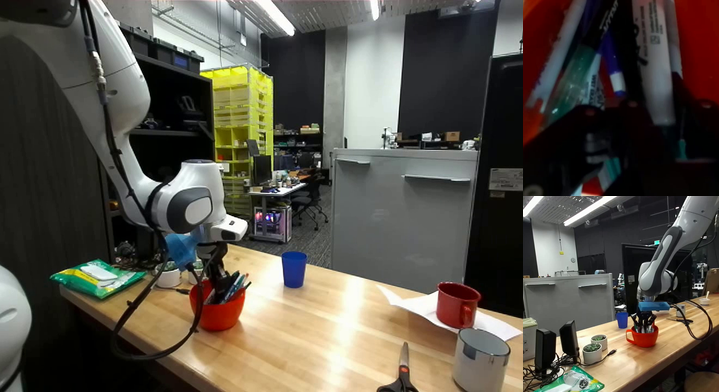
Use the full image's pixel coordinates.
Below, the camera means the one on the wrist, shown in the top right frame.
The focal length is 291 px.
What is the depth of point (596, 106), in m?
0.12
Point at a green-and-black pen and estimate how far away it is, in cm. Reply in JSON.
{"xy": [606, 15], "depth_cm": 17.1}
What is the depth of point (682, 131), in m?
0.14
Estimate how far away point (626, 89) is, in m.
0.15
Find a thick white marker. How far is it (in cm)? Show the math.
Position in the image: (651, 48)
Endpoints: (638, 55), (669, 52)
Span in the image = √((669 - 638)² + (55 - 52)²) = 31 px
Physical span ≈ 1.6 cm
Depth = focal length × physical span / span in the image = 291 × 1.6 / 31 = 15.0 cm
